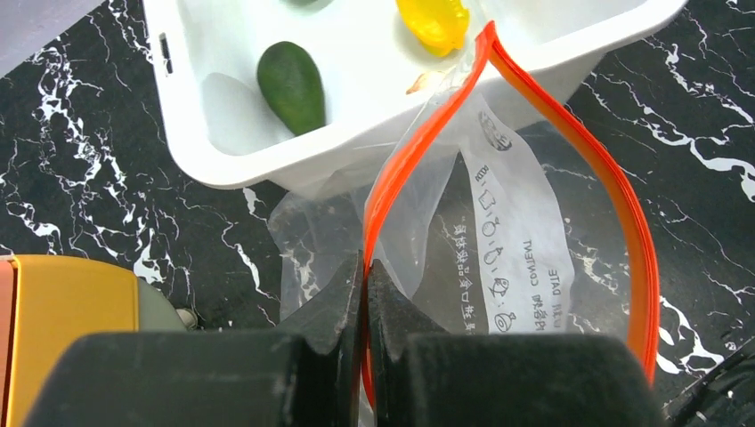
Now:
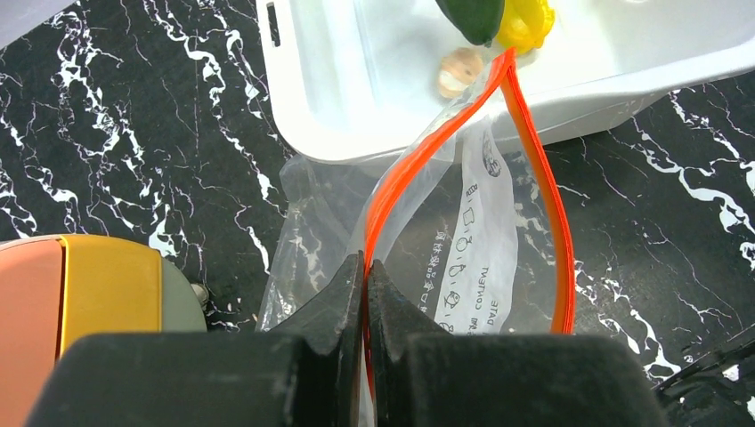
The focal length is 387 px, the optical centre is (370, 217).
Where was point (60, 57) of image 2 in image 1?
[40, 92]
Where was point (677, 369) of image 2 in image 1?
[720, 359]
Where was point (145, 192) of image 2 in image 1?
[128, 218]
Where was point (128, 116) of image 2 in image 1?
[110, 143]
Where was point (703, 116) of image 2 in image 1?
[707, 83]
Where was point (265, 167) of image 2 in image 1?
hidden
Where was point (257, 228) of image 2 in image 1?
[246, 244]
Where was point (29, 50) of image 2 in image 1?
[11, 88]
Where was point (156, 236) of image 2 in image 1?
[141, 262]
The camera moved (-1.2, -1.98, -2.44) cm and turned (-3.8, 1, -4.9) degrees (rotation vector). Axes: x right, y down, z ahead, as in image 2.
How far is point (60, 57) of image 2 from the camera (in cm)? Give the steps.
Match in image 1: (40, 92)
Lens distortion: small
Without the rotation = (40, 92) rotated by (3.8, -1, 4.9) degrees = (33, 31)
Shift in x = 33 - 60 = -27 px
Pixels from centre = 33 - 370 = -337 px
Depth = (focal length * move right - pixels from centre * move ahead) / shift = (387 * (-1.2) - (-337) * (-2.44)) / (-27) = (-464.4 - 822.28) / (-27) = -1286.68 / (-27) = 47.7 cm
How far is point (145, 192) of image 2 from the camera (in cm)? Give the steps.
Match in image 1: (128, 218)
Lens distortion: small
Without the rotation = (128, 218) rotated by (3.8, -1, 4.9) degrees = (119, 171)
Shift in x = 119 - 145 = -26 px
Pixels from centre = 119 - 370 = -251 px
Depth = (focal length * move right - pixels from centre * move ahead) / shift = (387 * (-1.2) - (-251) * (-2.44)) / (-26) = (-464.4 - 612.44) / (-26) = -1076.84 / (-26) = 41.4 cm
